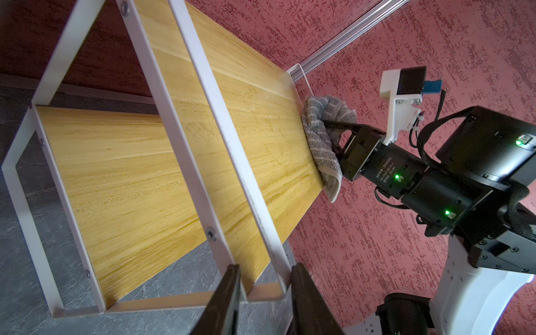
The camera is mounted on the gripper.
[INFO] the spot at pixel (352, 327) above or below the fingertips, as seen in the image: below
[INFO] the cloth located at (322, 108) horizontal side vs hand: right
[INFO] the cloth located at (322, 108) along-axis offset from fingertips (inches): 10
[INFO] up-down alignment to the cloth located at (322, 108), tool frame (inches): up: 1
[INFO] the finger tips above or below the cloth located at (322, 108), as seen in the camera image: below
